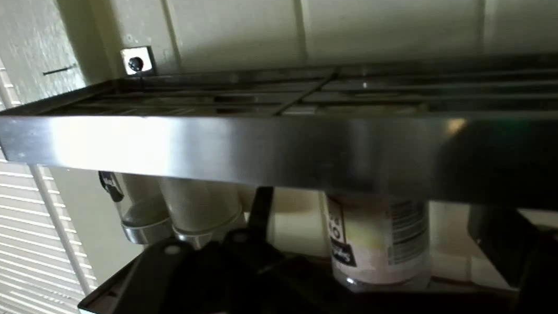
Does the spice jar @ [377, 240] fall at a range of less than 6.5 centimeters from the camera? (yes/no)
=> No.
Say the depth of the point at [402, 222]. I need it in cm. A rough figure will do.
=> About 14 centimeters.
Say the depth of the point at [422, 55]. I need it in cm. A rough figure will do.
=> About 17 centimeters.
What's farther from the viewpoint: the point at [382, 271] or the point at [36, 245]?
=> The point at [36, 245].
What is the distance between the camera and the point at [374, 239] in cm? A rough figure will do.
=> About 15 centimeters.
